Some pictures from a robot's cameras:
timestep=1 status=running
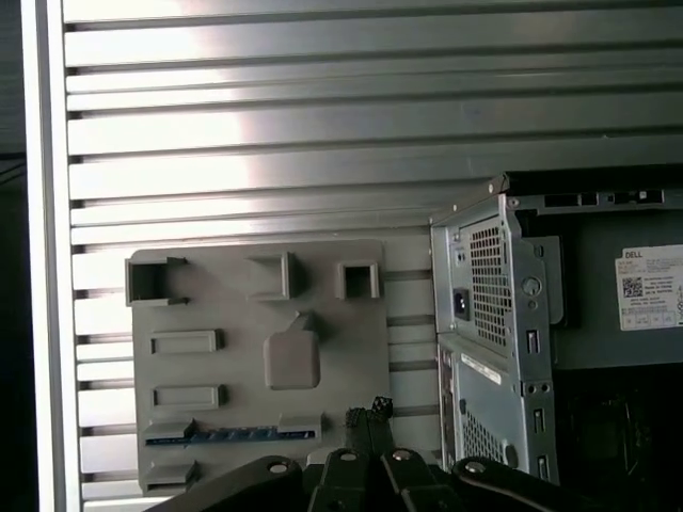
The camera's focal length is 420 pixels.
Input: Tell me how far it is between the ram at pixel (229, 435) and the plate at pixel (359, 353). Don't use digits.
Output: one hundred twenty-seven millimetres
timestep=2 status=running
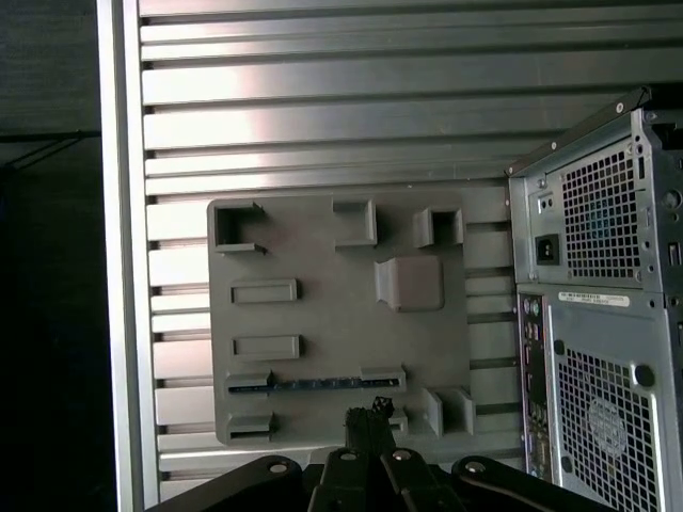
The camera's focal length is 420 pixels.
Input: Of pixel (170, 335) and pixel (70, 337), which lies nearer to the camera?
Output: pixel (170, 335)
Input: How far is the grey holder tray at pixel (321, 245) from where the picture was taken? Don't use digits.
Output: three hundred sixty millimetres
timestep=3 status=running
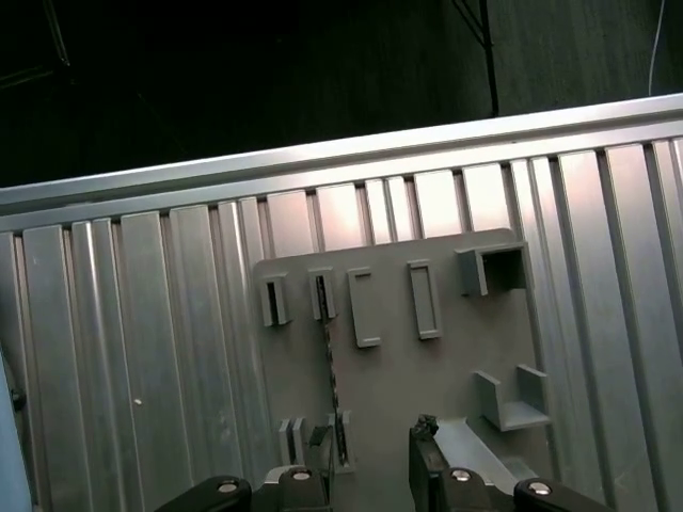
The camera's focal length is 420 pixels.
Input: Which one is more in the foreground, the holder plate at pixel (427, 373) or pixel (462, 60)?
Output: the holder plate at pixel (427, 373)
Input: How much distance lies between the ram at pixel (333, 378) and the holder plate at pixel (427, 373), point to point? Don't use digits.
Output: seventy-three millimetres
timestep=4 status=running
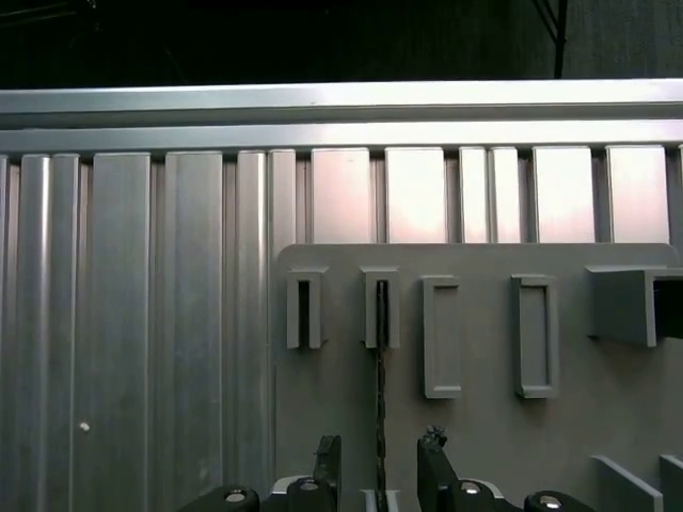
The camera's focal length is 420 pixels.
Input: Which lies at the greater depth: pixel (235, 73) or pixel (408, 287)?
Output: pixel (235, 73)
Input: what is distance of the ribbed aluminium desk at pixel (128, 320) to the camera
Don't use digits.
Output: two hundred twenty-four millimetres
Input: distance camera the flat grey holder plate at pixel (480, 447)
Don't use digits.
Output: two hundred fourteen millimetres
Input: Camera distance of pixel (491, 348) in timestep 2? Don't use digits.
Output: three hundred sixty-eight millimetres
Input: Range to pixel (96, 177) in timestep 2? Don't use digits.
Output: one thousand one hundred fifty-nine millimetres
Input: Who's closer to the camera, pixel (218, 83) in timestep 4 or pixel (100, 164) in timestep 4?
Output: pixel (100, 164) in timestep 4
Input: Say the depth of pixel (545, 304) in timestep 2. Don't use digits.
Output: three hundred nine millimetres
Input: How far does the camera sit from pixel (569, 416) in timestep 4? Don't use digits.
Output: two hundred fifteen millimetres
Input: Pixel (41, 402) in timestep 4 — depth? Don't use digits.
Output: two hundred twenty-one millimetres
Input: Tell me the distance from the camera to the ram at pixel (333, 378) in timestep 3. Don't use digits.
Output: three hundred twenty-one millimetres
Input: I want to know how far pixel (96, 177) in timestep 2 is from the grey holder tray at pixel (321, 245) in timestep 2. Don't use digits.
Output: one thousand fifty-eight millimetres
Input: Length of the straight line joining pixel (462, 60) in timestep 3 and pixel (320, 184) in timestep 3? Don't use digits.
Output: one thousand thirteen millimetres
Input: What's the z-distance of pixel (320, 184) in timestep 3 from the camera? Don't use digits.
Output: three hundred forty millimetres
